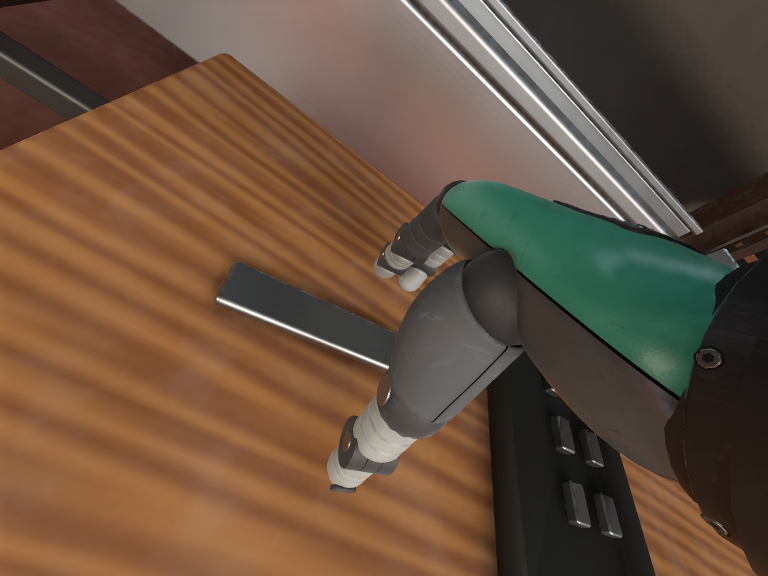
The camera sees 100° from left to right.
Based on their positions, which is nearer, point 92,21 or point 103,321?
point 103,321

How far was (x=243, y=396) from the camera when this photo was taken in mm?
189

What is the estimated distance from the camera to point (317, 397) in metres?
0.214

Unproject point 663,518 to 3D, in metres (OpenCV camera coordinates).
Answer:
(0.334, 0.275, 0.385)

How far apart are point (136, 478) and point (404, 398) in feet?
0.438

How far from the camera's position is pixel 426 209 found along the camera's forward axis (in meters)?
0.170

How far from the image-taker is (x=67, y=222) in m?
0.180

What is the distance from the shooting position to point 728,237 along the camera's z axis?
8.458 feet

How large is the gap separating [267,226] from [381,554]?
236 millimetres

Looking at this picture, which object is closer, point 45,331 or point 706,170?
point 45,331

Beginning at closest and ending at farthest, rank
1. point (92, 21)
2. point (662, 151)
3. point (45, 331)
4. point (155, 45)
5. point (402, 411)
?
point (402, 411), point (45, 331), point (92, 21), point (155, 45), point (662, 151)

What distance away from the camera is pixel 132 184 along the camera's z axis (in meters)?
0.211

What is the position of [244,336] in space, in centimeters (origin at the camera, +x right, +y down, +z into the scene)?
(-8.9, 3.1, 20.6)

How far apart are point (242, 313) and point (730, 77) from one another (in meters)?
4.851

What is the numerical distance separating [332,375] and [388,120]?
0.536 metres

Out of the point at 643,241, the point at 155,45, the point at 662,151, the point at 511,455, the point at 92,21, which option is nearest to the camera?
the point at 643,241

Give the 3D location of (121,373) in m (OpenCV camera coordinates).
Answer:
(-0.132, 0.043, 0.162)

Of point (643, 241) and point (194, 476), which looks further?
point (194, 476)

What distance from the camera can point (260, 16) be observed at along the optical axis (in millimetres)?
530

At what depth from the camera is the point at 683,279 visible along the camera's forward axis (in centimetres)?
6.3

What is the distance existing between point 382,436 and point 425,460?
130mm

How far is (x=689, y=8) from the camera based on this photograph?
279.2 centimetres

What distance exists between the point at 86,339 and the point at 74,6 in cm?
181.7
